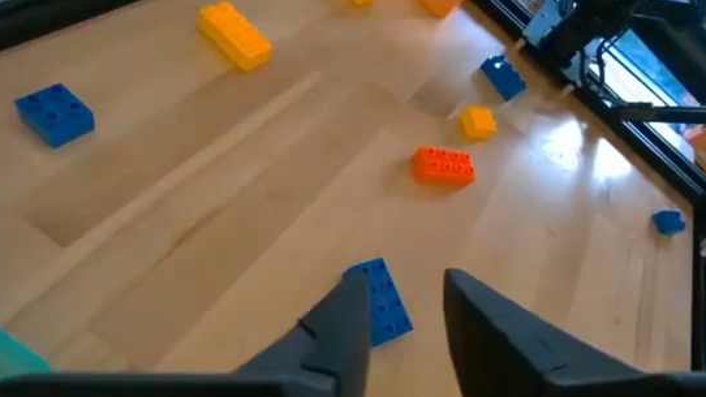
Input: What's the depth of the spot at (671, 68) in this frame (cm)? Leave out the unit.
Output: 91.1
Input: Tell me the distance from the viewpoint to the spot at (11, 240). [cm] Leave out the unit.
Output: 26.6
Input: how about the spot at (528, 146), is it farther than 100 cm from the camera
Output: Nope.
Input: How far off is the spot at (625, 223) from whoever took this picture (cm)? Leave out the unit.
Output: 59.0
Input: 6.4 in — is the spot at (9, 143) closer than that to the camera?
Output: Nope.
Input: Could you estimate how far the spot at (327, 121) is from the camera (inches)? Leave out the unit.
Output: 16.9
